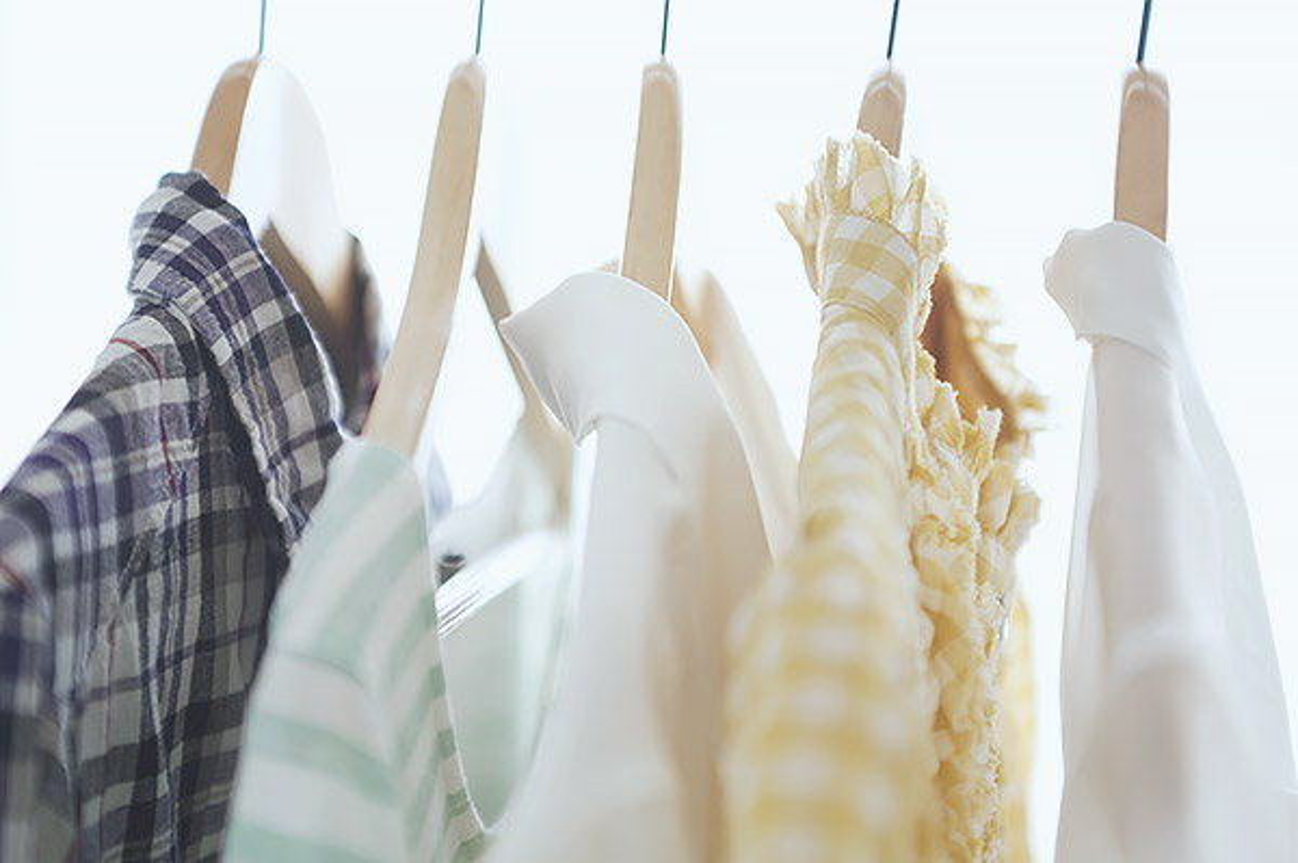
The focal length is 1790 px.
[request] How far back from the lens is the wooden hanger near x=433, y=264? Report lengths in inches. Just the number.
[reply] 24.7
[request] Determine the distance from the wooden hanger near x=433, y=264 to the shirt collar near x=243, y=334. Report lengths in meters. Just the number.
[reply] 0.071
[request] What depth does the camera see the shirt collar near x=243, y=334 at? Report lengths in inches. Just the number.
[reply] 24.7
